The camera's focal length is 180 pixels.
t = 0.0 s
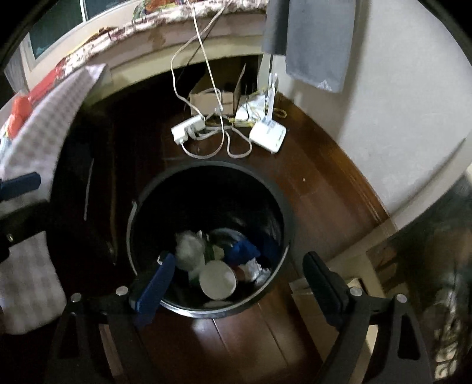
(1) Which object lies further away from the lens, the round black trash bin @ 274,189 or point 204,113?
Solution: point 204,113
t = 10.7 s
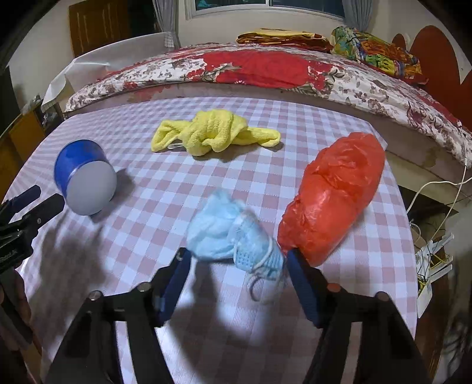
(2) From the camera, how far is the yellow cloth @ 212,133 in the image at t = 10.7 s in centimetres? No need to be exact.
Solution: ~18 centimetres
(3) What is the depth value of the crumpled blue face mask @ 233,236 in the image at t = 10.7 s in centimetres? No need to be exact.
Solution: ~11 centimetres
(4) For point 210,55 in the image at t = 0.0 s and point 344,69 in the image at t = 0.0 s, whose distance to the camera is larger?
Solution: point 210,55 in the image at t = 0.0 s
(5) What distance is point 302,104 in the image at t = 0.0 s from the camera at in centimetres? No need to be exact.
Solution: ~62 centimetres
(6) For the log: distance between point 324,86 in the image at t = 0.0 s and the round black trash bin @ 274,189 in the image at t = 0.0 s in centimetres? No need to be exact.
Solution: ~26 centimetres
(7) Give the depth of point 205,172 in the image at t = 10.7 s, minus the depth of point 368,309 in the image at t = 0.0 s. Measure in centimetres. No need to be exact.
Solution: 14 centimetres
